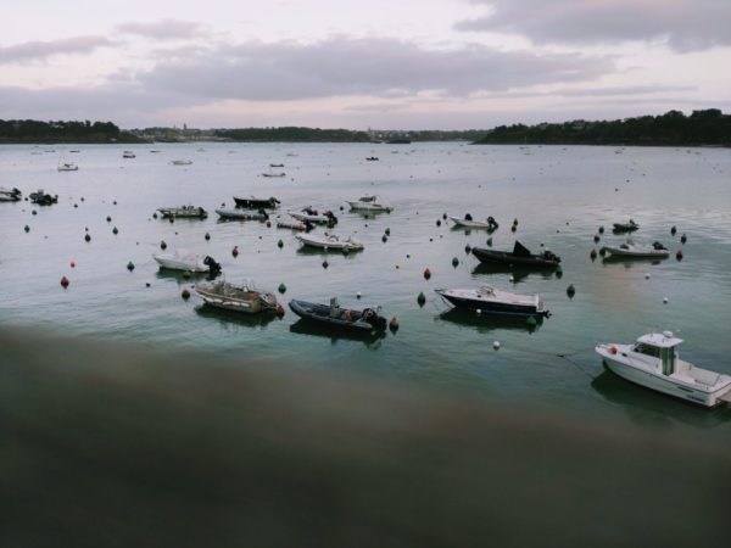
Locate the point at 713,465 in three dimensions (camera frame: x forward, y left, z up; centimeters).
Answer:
(2412, -1384, -763)

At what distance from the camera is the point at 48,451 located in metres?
24.9

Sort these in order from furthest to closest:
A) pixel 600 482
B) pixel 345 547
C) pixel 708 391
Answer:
pixel 708 391 → pixel 600 482 → pixel 345 547

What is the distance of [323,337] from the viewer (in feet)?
127

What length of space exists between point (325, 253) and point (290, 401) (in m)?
37.3

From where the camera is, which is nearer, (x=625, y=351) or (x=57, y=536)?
(x=57, y=536)

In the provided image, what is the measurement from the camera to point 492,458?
24.4 m

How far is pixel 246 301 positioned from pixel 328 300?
23.6 ft

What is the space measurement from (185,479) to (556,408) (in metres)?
17.0

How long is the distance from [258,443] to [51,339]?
20.3m

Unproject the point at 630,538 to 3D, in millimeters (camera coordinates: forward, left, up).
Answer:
(19969, -8726, -8726)

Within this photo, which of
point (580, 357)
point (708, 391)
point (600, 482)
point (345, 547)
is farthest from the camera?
point (580, 357)

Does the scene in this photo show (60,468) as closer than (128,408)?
Yes

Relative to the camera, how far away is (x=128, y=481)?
22688 millimetres

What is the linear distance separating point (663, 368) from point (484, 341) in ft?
36.8

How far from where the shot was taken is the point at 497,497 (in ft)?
72.0

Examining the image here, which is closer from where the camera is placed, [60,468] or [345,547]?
[345,547]

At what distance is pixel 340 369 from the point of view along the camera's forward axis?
33.8 meters

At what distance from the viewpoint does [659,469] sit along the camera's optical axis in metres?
23.9

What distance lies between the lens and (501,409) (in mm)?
28547

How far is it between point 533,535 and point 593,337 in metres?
21.1

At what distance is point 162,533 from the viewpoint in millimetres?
19938

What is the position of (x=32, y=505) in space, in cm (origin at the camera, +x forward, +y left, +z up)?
(2131, 1171, -816)
